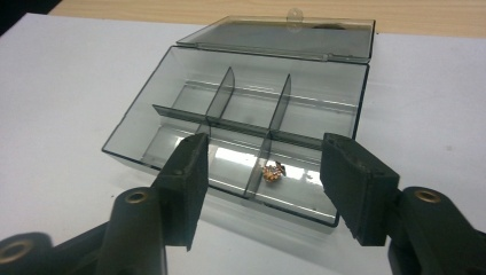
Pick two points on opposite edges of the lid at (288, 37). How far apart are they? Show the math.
Physical span ~ 19.9 cm
Edge pixels: (193, 33), (372, 41)
Span in the image = sqrt((372 - 193)**2 + (41 - 33)**2) = 179 px
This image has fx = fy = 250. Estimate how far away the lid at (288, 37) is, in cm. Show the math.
Depth = focal length * physical span / span in the image = 250 * 19.9 / 179 = 27.8 cm
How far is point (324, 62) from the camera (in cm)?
19.9
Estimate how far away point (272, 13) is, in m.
0.329
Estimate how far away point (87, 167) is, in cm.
25.3
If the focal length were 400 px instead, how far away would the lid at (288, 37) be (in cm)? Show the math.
Depth = focal length * physical span / span in the image = 400 * 19.9 / 179 = 44.5 cm
